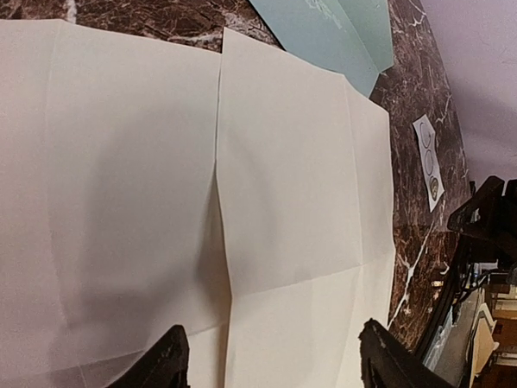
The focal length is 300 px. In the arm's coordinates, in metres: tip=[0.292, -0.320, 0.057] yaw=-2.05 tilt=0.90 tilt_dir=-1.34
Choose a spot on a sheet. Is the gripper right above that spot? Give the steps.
Sheet: pixel (123, 117)
Where the gripper would land: (210, 311)
Gap right in the picture ≈ -0.040 m
Gap up in the picture ≈ 0.082 m
Picture right, in the arm's axes = (cos(yaw), sin(yaw)) = (cos(-2.05), sin(-2.05)) = (-0.461, -0.887)
Picture up, in the arm's axes = (-sin(yaw), cos(yaw)) = (0.887, -0.461)
Move = gap right * picture right + gap up * picture up = -0.040 * (-0.461, -0.887) + 0.082 * (0.887, -0.461) = (0.091, -0.002) m
New position = tip + move = (0.292, -0.320) + (0.091, -0.002) = (0.383, -0.322) m
Distance to move = sqrt(0.091^2 + (-0.002)^2) = 0.091 m
Lined up (within 0.02 m)? 0.091 >= 0.02, so no
